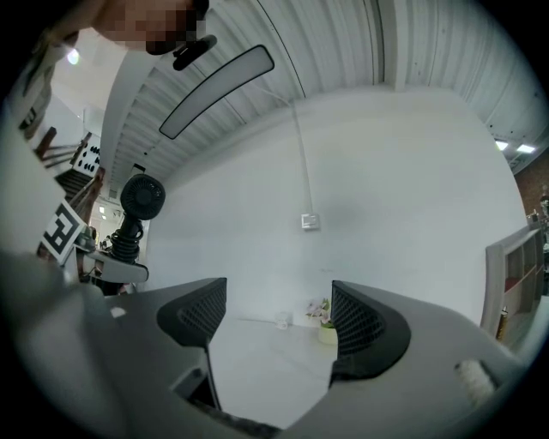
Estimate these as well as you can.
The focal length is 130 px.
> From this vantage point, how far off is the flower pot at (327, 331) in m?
0.411
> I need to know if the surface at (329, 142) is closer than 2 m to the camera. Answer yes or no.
Yes
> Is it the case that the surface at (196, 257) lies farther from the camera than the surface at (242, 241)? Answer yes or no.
Yes
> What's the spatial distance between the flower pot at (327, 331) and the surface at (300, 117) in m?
1.420
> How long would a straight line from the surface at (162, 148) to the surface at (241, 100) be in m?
1.322
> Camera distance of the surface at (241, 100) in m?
0.969
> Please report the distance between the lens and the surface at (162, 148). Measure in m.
1.341
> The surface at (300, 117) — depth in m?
0.930
